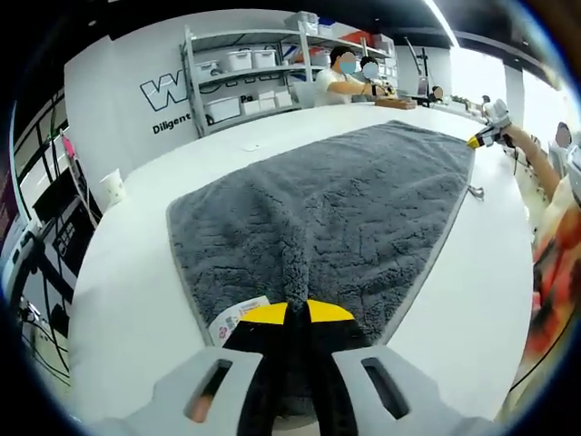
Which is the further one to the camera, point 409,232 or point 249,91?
point 249,91

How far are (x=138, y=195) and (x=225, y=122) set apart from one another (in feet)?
6.34

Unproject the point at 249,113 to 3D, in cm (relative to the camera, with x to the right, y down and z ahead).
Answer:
(-58.0, -135.2, 218.1)

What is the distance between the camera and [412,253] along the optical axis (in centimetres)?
13.8

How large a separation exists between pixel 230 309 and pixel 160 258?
12.7 cm

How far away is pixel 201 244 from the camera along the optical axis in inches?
7.39

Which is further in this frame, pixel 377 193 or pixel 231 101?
pixel 231 101

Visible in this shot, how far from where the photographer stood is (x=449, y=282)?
111 mm

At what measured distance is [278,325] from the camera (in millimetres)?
81

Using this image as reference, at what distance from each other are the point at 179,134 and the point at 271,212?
258.9cm

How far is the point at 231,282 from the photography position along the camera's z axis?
146 millimetres

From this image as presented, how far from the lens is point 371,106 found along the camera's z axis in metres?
1.09

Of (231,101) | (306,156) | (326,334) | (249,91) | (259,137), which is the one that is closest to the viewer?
(326,334)

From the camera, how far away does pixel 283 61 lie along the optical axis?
2.07m

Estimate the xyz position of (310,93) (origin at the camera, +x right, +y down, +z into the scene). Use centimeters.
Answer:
(16.2, -119.6, 156.7)

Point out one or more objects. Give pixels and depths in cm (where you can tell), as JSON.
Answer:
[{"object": "white table", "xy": [127, 272]}, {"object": "small loop tag", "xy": [475, 192]}, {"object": "grey fluffy towel", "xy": [345, 204], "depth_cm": 20.5}, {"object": "white care label", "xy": [231, 319], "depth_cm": 11.3}, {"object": "white paper cup", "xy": [112, 184]}]

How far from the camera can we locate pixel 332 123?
627 millimetres

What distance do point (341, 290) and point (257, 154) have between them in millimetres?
365
